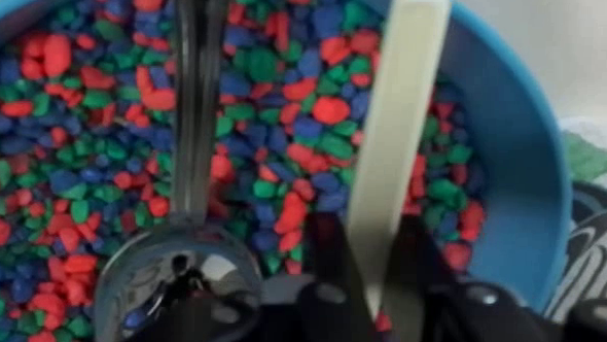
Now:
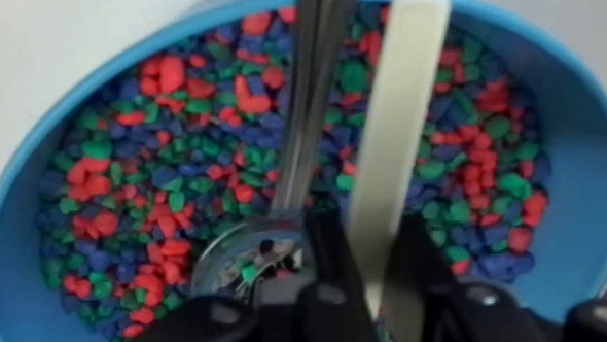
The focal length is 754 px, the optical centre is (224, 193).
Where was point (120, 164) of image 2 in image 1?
[8, 162]
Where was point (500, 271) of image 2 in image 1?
hidden
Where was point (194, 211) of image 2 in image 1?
[100, 223]
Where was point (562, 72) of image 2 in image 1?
[484, 53]
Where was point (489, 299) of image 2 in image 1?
on the gripper
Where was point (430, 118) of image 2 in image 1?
[351, 116]
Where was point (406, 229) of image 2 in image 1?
on the gripper
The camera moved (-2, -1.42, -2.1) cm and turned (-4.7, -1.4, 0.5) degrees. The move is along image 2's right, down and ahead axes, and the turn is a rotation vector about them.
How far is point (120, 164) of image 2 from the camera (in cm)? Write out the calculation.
In image 1: (8, 162)
Lens distortion: small
Without the rotation = (8, 162) rotated by (4.7, 1.4, -0.5) degrees = (26, 102)
Shift in x = 26 - 120 = -94 px
Pixels from centre = 26 - 224 = -198 px
Depth = (focal length * move right - pixels from centre * move ahead) / shift = (754 * (-2) - (-198) * (-2.1)) / (-94) = (-1508 - 415.8) / (-94) = -1923.8 / (-94) = 20.5 cm
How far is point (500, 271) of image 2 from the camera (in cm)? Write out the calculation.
In image 1: hidden, so can't triangulate
Depth ~ 23.7 cm
